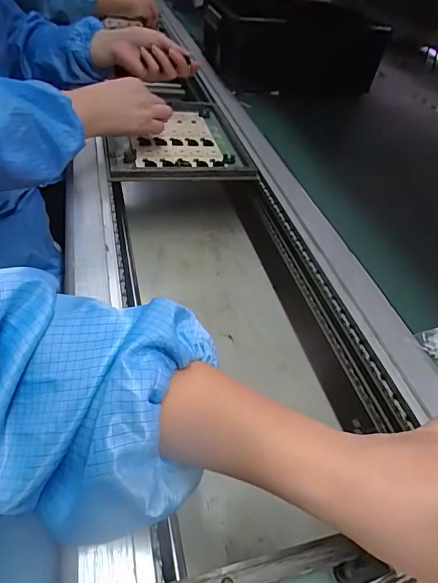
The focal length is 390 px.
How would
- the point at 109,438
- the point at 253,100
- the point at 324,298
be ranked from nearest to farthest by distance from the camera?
the point at 109,438, the point at 324,298, the point at 253,100

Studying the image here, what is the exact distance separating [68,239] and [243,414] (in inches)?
11.15

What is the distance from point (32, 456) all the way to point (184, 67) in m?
0.628

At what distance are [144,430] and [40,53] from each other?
2.426 feet

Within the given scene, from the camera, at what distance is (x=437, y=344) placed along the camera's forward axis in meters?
0.350

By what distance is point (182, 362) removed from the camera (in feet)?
0.750

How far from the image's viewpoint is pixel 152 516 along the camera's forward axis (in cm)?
20.8

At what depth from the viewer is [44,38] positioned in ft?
2.231

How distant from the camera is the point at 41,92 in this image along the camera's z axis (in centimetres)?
40.6

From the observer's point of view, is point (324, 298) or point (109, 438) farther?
point (324, 298)

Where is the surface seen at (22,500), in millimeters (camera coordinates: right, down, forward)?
(-102, 108, 206)

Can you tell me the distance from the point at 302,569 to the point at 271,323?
297 mm

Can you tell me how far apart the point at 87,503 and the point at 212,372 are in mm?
97

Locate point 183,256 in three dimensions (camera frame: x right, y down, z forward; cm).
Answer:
(-5.2, -5.2, 57.3)

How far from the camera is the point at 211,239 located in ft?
1.993

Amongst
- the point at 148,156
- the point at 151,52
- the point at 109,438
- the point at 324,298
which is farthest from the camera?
the point at 151,52

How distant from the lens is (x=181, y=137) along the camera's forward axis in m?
0.604

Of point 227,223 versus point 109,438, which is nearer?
point 109,438

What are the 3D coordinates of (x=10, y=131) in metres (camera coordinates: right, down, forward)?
(-0.207, -0.159, 0.387)

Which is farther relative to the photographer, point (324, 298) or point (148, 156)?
point (148, 156)

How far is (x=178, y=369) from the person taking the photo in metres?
0.233

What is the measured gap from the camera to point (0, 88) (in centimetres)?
39.5

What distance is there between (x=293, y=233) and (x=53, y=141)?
290mm
